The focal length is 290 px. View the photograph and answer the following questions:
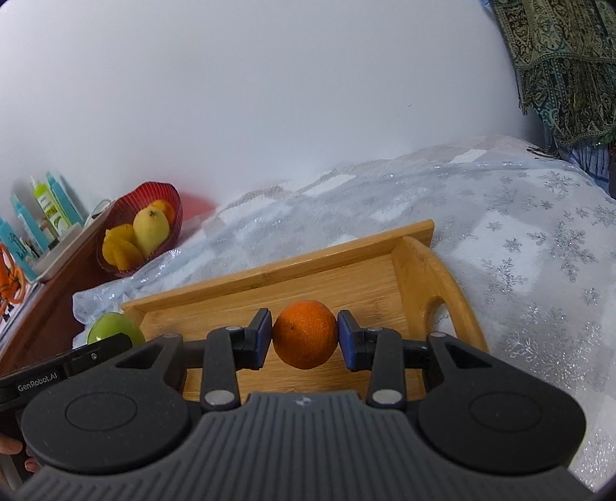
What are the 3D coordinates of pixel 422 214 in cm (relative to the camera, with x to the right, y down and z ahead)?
(12.3, -3.3, 28.2)

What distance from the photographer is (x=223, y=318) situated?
25.5 cm

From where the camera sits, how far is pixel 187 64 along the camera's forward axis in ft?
1.433

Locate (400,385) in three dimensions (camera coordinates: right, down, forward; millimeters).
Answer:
(23, 34, 62)

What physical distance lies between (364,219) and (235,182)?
361 mm

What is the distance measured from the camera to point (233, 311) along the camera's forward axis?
0.844 feet

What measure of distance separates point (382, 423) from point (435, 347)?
0.137 ft

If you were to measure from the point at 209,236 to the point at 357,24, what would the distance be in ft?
1.459

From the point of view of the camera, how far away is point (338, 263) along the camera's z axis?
0.810ft

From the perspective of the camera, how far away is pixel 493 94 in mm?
402

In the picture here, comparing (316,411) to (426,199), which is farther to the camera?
(426,199)

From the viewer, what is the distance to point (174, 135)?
1.741 feet

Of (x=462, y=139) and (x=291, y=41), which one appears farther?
(x=462, y=139)

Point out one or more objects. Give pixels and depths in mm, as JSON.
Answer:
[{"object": "orange", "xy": [305, 333], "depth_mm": 127}]

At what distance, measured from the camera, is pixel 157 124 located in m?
0.515

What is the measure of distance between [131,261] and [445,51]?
0.671m

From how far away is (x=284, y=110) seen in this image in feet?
1.600

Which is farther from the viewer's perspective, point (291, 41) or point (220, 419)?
point (291, 41)
